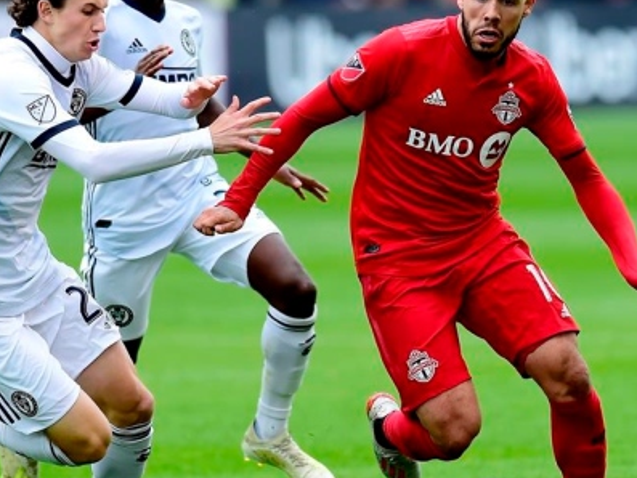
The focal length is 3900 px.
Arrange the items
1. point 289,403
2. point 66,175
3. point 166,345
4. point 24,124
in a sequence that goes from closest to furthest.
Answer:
point 24,124, point 289,403, point 166,345, point 66,175

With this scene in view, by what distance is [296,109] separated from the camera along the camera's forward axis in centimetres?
1634

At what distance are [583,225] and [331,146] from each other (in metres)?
15.9

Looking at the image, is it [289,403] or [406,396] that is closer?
[406,396]

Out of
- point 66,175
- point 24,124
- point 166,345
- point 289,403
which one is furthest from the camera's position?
point 66,175

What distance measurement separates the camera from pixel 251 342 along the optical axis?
96.3ft

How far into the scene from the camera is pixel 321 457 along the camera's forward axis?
21.5m

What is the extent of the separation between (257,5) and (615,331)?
1204 inches

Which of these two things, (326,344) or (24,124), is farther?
(326,344)

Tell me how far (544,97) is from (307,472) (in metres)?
3.40

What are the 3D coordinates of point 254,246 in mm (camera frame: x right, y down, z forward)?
(-323, 36, 19608)

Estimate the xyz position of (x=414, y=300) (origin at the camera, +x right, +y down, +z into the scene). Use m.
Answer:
(0.41, 0.26, 16.66)

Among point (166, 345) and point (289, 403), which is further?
point (166, 345)

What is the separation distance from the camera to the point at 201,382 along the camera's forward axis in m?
26.2

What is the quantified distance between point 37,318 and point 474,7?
7.44ft

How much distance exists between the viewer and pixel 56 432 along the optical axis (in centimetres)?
1601

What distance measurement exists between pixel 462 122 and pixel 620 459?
462 cm

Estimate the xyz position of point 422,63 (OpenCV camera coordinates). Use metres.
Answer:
(0.44, -0.74, 16.47)

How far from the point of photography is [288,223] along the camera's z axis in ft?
140

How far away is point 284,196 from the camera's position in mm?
48998

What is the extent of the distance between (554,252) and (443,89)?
21.6 meters

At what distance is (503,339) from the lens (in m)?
16.3

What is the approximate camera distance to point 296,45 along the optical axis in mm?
58496
